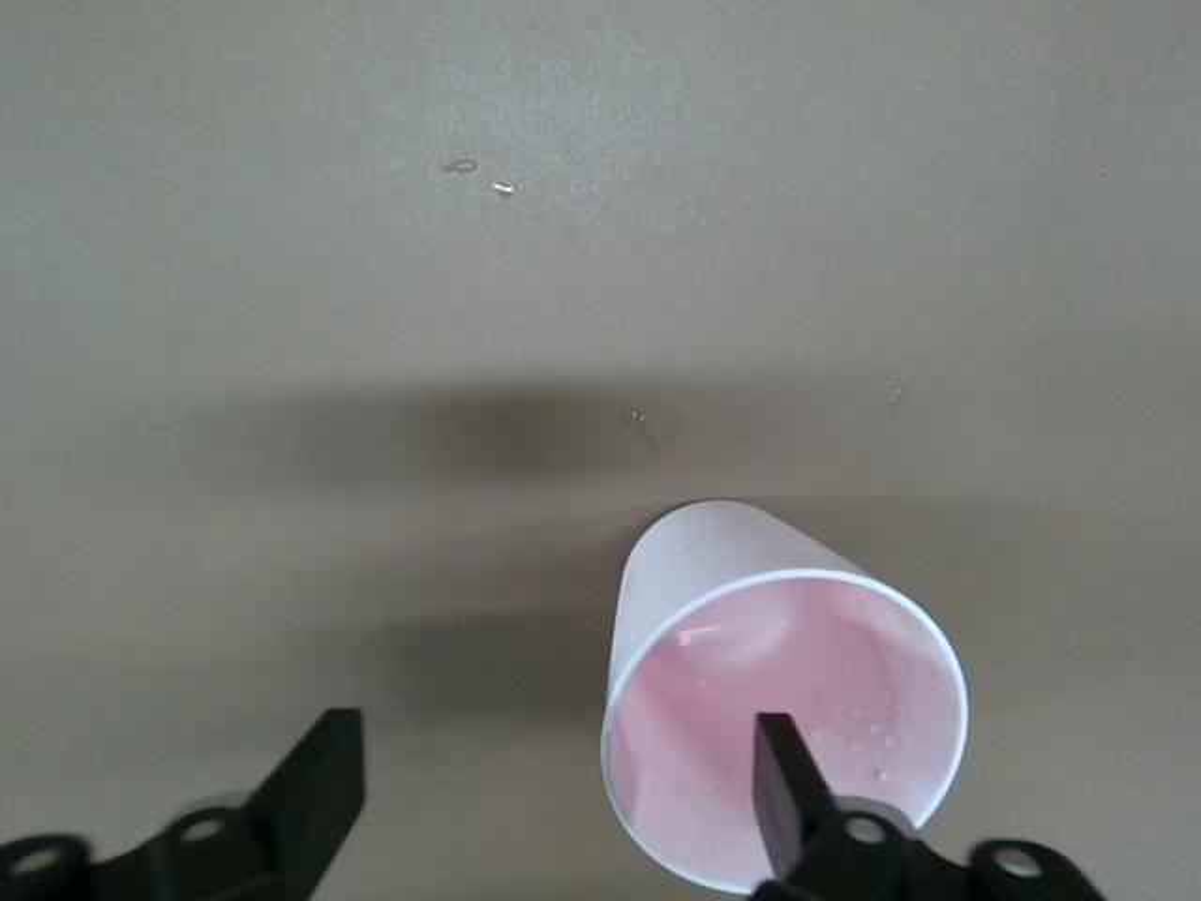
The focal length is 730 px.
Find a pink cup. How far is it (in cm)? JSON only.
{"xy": [744, 618], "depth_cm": 22.6}
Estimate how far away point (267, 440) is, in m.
0.21
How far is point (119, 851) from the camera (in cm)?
23.7
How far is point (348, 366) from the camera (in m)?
0.20
